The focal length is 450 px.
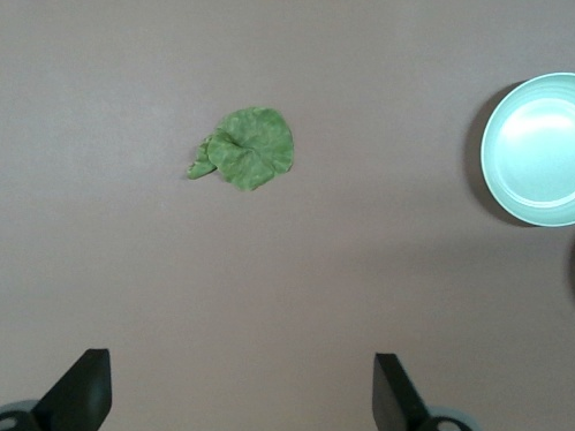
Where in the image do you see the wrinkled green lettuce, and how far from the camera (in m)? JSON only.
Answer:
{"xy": [248, 148], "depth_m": 0.595}

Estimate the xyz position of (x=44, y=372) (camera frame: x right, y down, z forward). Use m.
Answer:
(-0.355, 0.230, 0.639)

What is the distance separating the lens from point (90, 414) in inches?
5.30

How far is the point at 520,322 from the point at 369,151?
1.066ft

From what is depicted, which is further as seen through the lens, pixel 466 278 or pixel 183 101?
pixel 466 278

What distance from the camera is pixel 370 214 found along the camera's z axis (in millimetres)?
619

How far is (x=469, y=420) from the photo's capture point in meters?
0.660

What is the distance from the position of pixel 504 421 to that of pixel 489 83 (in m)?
0.481

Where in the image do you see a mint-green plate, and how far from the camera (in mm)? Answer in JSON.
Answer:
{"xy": [557, 148], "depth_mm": 607}

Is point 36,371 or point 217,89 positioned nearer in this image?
point 217,89

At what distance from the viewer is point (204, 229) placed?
0.617 m

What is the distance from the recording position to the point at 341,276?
0.629 meters

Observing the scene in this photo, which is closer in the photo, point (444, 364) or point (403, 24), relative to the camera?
point (403, 24)

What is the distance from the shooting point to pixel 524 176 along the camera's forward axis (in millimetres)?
610

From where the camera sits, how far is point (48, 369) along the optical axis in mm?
638

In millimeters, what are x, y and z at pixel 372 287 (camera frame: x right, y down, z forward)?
(119, 101, 632)

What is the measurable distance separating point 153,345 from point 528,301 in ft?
1.755

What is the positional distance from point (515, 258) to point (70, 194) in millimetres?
625

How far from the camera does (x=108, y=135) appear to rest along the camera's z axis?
59.7 cm
